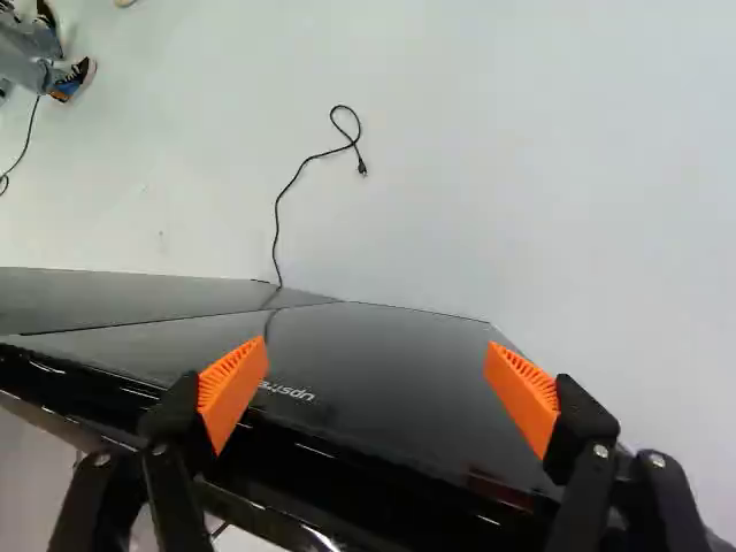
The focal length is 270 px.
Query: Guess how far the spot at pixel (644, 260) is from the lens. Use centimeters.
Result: Approximately 76 cm
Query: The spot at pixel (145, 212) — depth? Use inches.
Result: Approximately 49 in
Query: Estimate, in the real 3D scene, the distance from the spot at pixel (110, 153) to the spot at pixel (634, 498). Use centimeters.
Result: Approximately 202 cm
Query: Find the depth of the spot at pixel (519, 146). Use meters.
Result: Approximately 0.86 m
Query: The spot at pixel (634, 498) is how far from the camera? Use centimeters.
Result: Approximately 10 cm
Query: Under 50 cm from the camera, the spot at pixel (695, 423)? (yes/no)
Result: No
